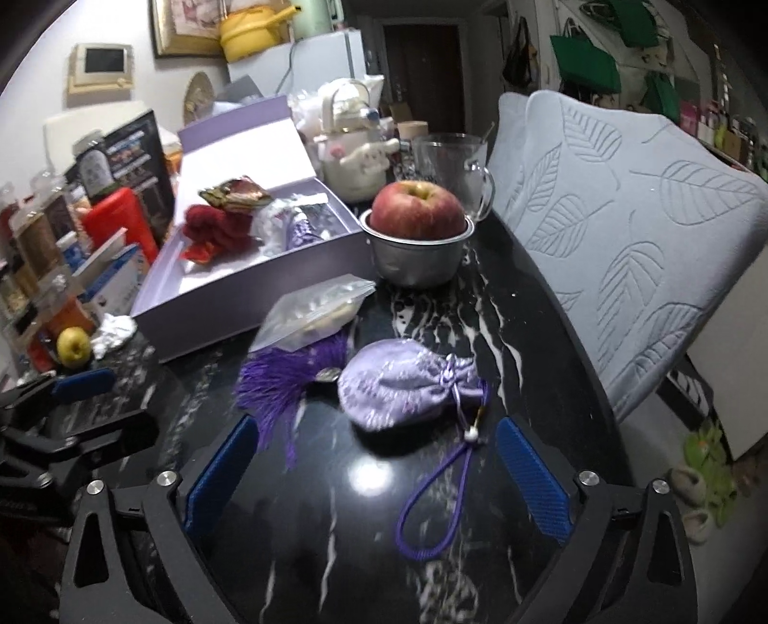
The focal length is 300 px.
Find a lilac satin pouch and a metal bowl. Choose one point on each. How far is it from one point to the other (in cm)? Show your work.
Lilac satin pouch: at (396, 382), depth ≈ 15.3 cm
Metal bowl: at (406, 263), depth ≈ 22.8 cm
Difference in the image plane ≈ 8.0 cm
Depth difference = 22.8 − 15.3 = 7.5 cm
Straight-line distance = √(difference in the image plane² + depth difference²) = √(8.0² + 7.5²) = 11.0 cm
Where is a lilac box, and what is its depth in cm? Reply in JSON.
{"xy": [187, 306], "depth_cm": 20.9}
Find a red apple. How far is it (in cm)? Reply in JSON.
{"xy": [409, 209], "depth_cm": 20.5}
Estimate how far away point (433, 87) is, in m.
2.686
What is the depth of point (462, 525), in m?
0.123
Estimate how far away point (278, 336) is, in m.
0.190
